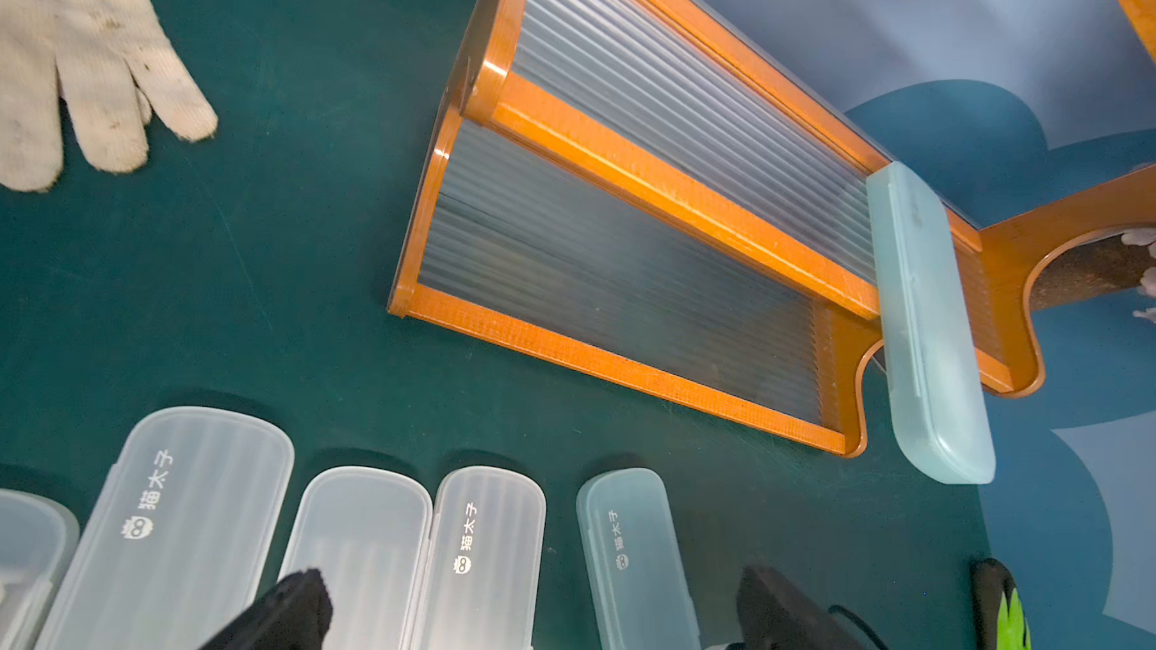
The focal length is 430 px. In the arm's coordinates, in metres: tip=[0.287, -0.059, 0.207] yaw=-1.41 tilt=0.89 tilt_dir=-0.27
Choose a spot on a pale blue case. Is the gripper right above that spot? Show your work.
Pale blue case: at (931, 328)
Where the gripper would land: (390, 516)
Error right in the picture ≈ 0.285 m
Error up in the picture ≈ 0.102 m
Picture right, in the arm's axes = (cos(yaw), sin(yaw)) = (cos(-1.41), sin(-1.41)) = (0.160, -0.987)
Picture up, in the arm's axes = (-sin(yaw), cos(yaw)) = (0.987, 0.160)
Move = error right × picture right + error up × picture up = 0.285 × (0.160, -0.987) + 0.102 × (0.987, 0.160) = (0.146, -0.265) m
New position = tip + move = (0.287, -0.059) + (0.146, -0.265) = (0.433, -0.324) m
Length of the move = √(0.146² + (-0.265)²) = 0.303 m
Lined up (within 0.02 m)? 0.303 ≥ 0.02, so no
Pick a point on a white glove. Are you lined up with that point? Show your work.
White glove: at (59, 48)
Where the gripper would land: (390, 516)
Error right in the picture ≈ -0.196 m
Error up in the picture ≈ 0.229 m
Picture right, in the arm's axes = (cos(yaw), sin(yaw)) = (cos(-1.41), sin(-1.41)) = (0.160, -0.987)
Picture up, in the arm's axes = (-sin(yaw), cos(yaw)) = (0.987, 0.160)
Move = error right × picture right + error up × picture up = -0.196 × (0.160, -0.987) + 0.229 × (0.987, 0.160) = (0.195, 0.230) m
New position = tip + move = (0.287, -0.059) + (0.195, 0.230) = (0.482, 0.171) m
Length of the move = √(0.195² + 0.230²) = 0.302 m
Lined up (within 0.02 m)? 0.302 ≥ 0.02, so no
